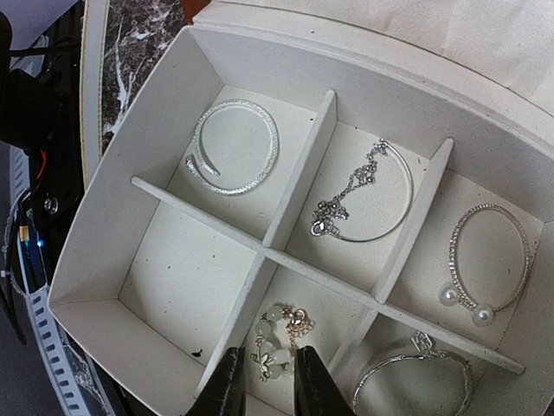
Question: What's the camera's distance to the point at [405, 364]? I need it in mm. Just the number.
Answer: 131

Question: Is the point at [349, 65] less than 48 mm out from the lens? Write 1 for yes and 0 for no.
Answer: 0

Question: How far away does the point at [270, 118] sit from the point where this was shot? I need it in mm. Just the number.
Answer: 167

